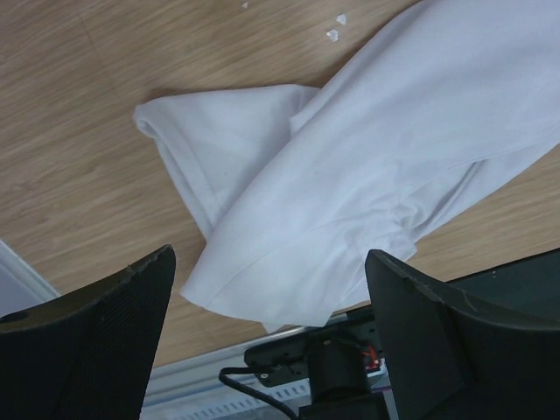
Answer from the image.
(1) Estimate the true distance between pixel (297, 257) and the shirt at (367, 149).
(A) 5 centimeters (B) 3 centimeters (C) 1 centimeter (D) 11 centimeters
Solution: (D) 11 centimeters
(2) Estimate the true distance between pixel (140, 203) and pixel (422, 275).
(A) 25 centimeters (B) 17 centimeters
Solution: (A) 25 centimeters
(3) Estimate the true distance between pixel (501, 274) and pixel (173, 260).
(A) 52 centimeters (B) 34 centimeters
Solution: (B) 34 centimeters
